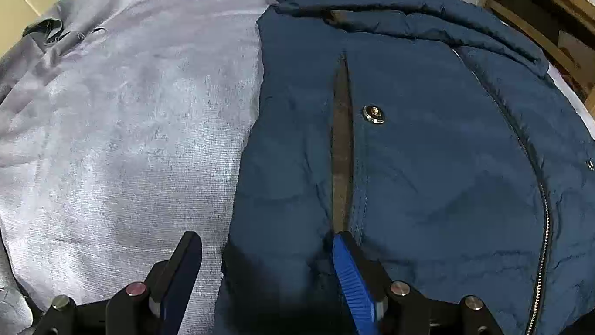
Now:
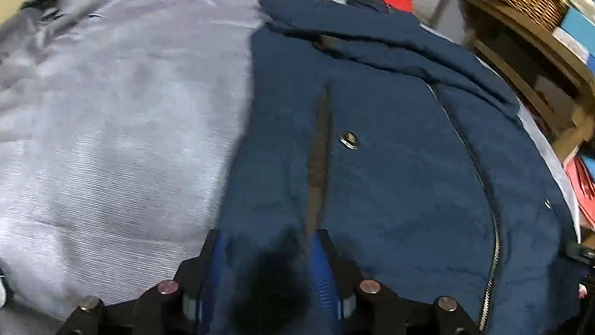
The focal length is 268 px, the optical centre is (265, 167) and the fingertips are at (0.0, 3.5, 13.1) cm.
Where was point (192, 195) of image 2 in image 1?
[206, 196]
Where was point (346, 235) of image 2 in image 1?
[380, 225]
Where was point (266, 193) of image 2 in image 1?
[285, 185]
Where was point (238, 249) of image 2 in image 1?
[257, 251]
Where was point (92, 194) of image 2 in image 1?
[103, 206]
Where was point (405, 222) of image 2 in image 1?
[446, 203]
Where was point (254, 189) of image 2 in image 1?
[272, 182]
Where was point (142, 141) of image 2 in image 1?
[151, 145]
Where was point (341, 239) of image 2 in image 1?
[375, 231]
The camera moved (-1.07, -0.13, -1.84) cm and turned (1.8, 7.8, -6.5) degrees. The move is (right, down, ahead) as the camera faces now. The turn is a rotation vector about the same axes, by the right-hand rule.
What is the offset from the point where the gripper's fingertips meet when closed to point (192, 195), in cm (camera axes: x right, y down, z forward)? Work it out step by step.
Same point in image 1: (206, 196)
Lens distortion: small
Without the rotation = (206, 196) rotated by (-1.8, -7.8, 6.5) degrees = (163, 197)
Parallax in x = 163 − 192 = -29 px
Pixels from centre = 163 − 265 = -102 px
Depth = (focal length × move right − pixels from centre × move ahead) / parallax = (268 × (-1.07) − (-102) × (-1.84)) / (-29) = (-286.76 − 187.68) / (-29) = -474.44 / (-29) = 16.4 cm
Right of the camera ≈ -4.6 cm
Down from the camera ≈ 1.8 cm
From the fingertips = (right, down, depth) − fingertips = (-4.6, 1.8, 16.4) − (0.0, 3.5, 13.1) = (-4.6, -1.7, 3.3) cm
Between the fingers? no
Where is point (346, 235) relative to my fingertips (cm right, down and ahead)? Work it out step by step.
Same point in image 1: (380, 225)
Lens distortion: too large to triangulate
Depth by eye ≈ 14.3 cm
Right of the camera ≈ 4.6 cm
Down from the camera ≈ 3.8 cm
From the fingertips = (right, down, depth) − fingertips = (4.6, 3.8, 14.3) − (0.0, 3.5, 13.1) = (4.6, 0.3, 1.2) cm
Between the fingers? maybe
